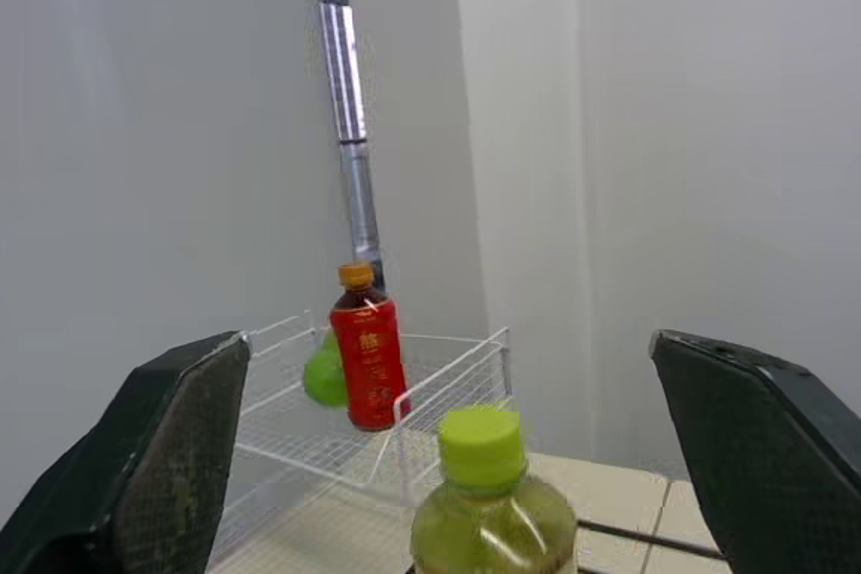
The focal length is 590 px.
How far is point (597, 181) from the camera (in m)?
0.95
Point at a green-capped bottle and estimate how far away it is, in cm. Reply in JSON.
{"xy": [494, 531], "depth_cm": 20.1}
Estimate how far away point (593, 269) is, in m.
0.99
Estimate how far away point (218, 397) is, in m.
0.08
